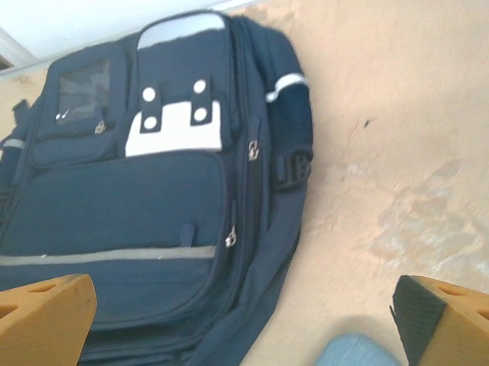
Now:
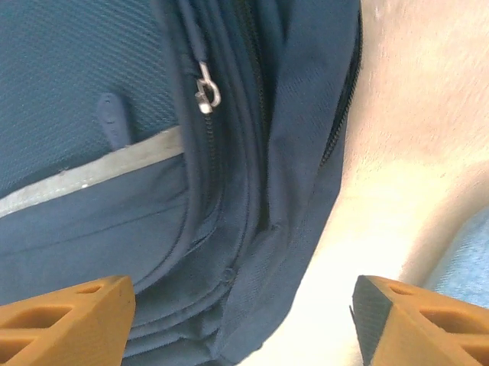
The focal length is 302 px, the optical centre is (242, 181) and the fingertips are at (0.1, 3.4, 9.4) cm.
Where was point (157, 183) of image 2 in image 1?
[195, 267]
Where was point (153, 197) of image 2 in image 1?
[190, 273]
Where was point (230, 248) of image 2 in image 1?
[213, 315]
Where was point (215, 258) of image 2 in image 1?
[202, 319]
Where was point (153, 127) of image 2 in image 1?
[203, 243]
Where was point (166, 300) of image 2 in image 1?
[167, 336]
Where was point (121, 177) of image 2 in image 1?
[179, 259]
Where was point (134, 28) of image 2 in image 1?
[213, 203]
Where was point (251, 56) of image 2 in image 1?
[251, 231]
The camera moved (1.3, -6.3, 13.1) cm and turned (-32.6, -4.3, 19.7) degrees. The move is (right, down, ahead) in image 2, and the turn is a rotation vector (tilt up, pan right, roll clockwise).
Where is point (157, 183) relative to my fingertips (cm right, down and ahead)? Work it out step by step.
In image 1: (195, 267)
Lens distortion: small
Corrected for the turn = (195, 267) rotated by (32.6, 4.3, -19.7) degrees = (220, 101)
Disparity in y = 101 - 183 = -82 px
Pixels from centre = 101 - 181 = -80 px
Depth = (focal length * move down - pixels from centre * move ahead) / disparity = (302 * (-6.3) - (-80) * 13.1) / (-82) = (-1902.6 - (-1048)) / (-82) = -854.6 / (-82) = 10.4 cm
Right of the camera = (x - centre x) * depth / focal length = (157 - 242) * 10.4 / 302 = -2.9 cm
Down from the camera = (y - centre y) * depth / focal length = (183 - 181) * 10.4 / 302 = 0.1 cm
Offset = (right, down, depth) - fingertips = (-2.9, 0.1, 10.4) - (0.1, 3.4, 9.4) = (-3.0, -3.3, 1.0) cm
Would the fingertips close on that exact spot? no
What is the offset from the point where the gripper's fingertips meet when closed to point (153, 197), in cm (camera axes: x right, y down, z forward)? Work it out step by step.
In image 1: (190, 273)
Lens distortion: small
Corrected for the turn = (190, 273) rotated by (32.6, 4.3, -19.7) degrees = (218, 108)
Disparity in y = 108 - 197 = -89 px
Pixels from centre = 108 - 181 = -73 px
Depth = (focal length * move down - pixels from centre * move ahead) / disparity = (302 * (-6.3) - (-73) * 13.1) / (-89) = (-1902.6 - (-956.3)) / (-89) = -946.3 / (-89) = 10.6 cm
Right of the camera = (x - centre x) * depth / focal length = (153 - 242) * 10.6 / 302 = -3.1 cm
Down from the camera = (y - centre y) * depth / focal length = (197 - 181) * 10.6 / 302 = 0.6 cm
Offset = (right, down, depth) - fingertips = (-3.1, 0.6, 10.6) - (0.1, 3.4, 9.4) = (-3.2, -2.8, 1.2) cm
Would the fingertips close on that exact spot? no
